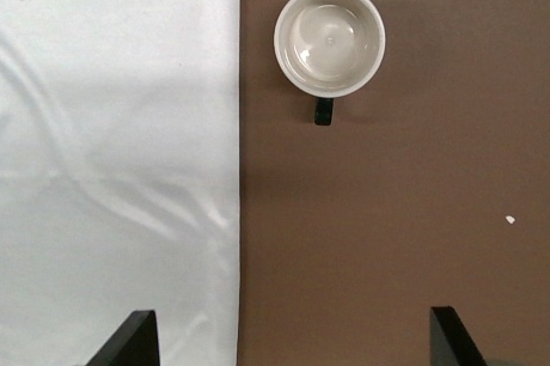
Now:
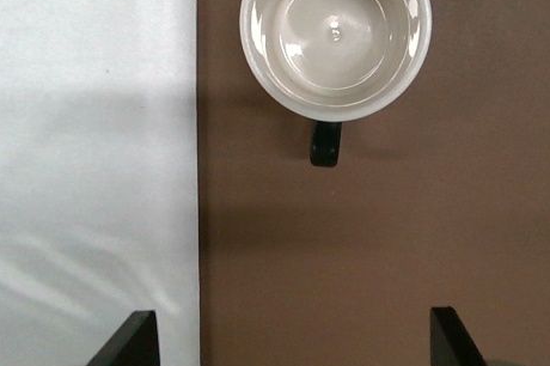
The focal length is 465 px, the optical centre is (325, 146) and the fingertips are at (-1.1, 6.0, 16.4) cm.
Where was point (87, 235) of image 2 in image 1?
[165, 174]
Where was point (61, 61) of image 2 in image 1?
[149, 58]
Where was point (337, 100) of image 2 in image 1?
[331, 84]
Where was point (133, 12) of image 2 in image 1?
[198, 26]
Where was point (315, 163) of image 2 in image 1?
[317, 123]
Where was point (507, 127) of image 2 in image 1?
[442, 101]
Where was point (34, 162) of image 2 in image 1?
[130, 125]
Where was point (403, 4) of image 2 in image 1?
[371, 25]
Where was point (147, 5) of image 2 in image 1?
[207, 22]
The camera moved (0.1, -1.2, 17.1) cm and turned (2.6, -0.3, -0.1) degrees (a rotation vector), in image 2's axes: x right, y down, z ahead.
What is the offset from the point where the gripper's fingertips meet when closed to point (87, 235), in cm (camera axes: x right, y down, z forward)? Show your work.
Match in image 1: (165, 174)
Lens distortion: small
Corrected for the turn = (165, 174) rotated by (-2.6, 0.3, 0.1) degrees = (167, 195)
Parallax in x = 167 − 87 = 80 px
Pixels from centre = 167 − 325 = -158 px
Depth = (focal length × move right − pixels from centre × move ahead) ÷ parallax = (465 × 0.1 − (-158) × 17.1) ÷ 80 = (46.5 − (-2701.8)) ÷ 80 = 2748.3 ÷ 80 = 34.4 cm
Right of the camera ≈ -17.8 cm
Down from the camera ≈ 6.6 cm
Offset = (right, down, depth) − fingertips = (-17.8, 6.6, 34.4) − (-1.1, 6.0, 16.4) = (-16.7, 0.6, 18.0) cm
Is that point where the fingertips would close? no
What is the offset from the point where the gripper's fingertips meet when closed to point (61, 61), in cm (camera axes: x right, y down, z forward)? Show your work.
Match in image 1: (149, 58)
Lens distortion: small
Corrected for the turn = (149, 58) rotated by (-2.6, 0.3, 0.1) degrees = (153, 80)
Parallax in x = 153 − 61 = 92 px
Pixels from centre = 153 − 325 = -172 px
Depth = (focal length × move right − pixels from centre × move ahead) ÷ parallax = (465 × 0.1 − (-172) × 17.1) ÷ 92 = (46.5 − (-2941.2)) ÷ 92 = 2987.7 ÷ 92 = 32.5 cm
Right of the camera ≈ -18.7 cm
Down from the camera ≈ -6.0 cm
Offset = (right, down, depth) − fingertips = (-18.7, -6.0, 32.5) − (-1.1, 6.0, 16.4) = (-17.6, -12.0, 16.1) cm
Is that point where the fingertips would close? no
